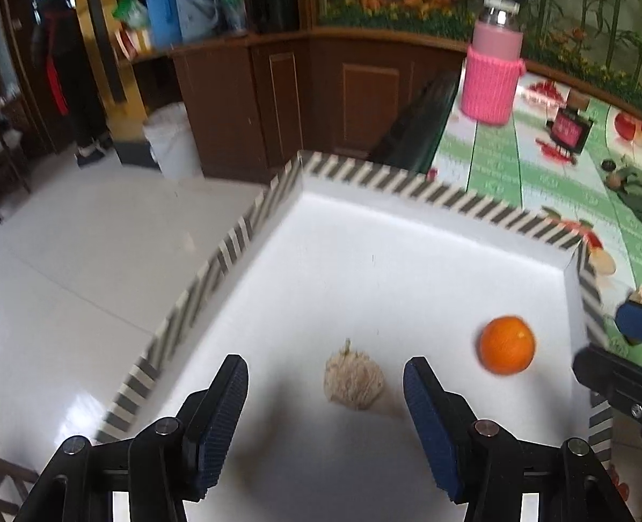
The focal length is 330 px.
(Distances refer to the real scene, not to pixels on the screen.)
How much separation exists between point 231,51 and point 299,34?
275mm

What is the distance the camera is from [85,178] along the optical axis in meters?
1.930

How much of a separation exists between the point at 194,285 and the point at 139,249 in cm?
143.9

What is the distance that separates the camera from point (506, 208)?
202 millimetres

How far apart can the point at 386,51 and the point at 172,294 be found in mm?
1243

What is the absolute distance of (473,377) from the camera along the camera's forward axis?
16.2cm

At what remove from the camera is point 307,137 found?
4.843 feet

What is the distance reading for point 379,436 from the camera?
0.143m

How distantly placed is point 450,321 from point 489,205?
0.088 metres

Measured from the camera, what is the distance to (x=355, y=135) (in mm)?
1401

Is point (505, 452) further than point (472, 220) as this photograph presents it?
No

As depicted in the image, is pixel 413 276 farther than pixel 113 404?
Yes

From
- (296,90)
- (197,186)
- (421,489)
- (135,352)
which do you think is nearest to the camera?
(421,489)

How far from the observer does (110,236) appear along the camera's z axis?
1445 millimetres

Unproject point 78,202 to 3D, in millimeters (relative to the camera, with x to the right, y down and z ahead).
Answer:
(-1582, -412, 1716)

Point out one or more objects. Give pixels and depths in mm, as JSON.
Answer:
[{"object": "rough tan fruit", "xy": [354, 381], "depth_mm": 152}, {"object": "orange", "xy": [507, 345], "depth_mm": 146}]

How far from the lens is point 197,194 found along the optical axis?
160.6cm

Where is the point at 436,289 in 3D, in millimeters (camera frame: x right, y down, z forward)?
(74, 18, 202)
